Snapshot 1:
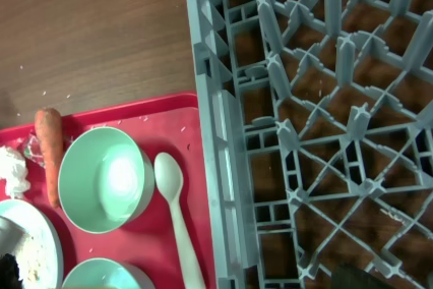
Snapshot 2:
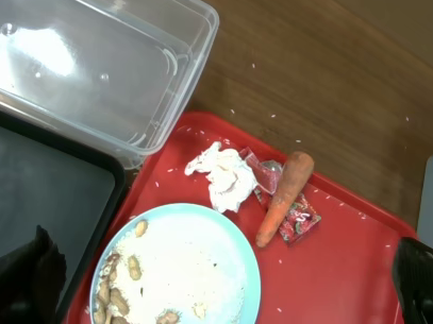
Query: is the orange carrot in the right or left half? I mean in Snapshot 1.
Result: left
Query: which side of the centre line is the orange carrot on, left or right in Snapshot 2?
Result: right
